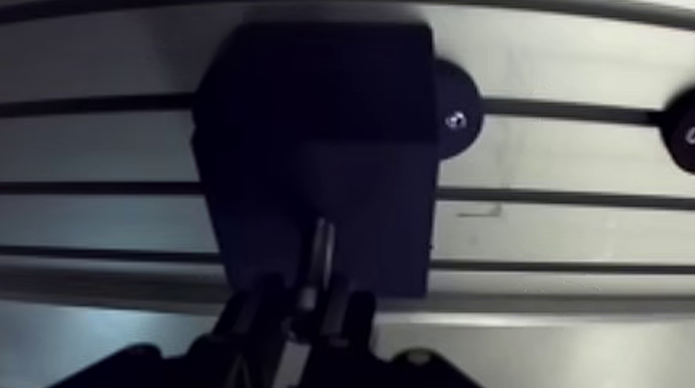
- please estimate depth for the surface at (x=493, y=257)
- 31 centimeters.
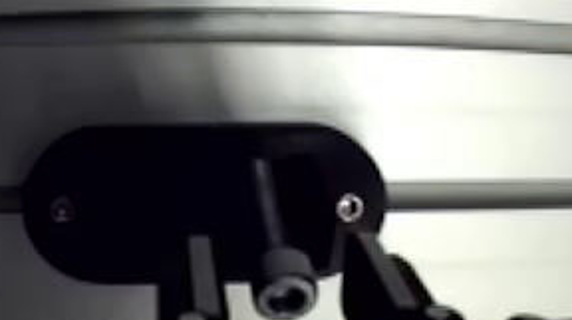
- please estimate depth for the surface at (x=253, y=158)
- 21 centimeters.
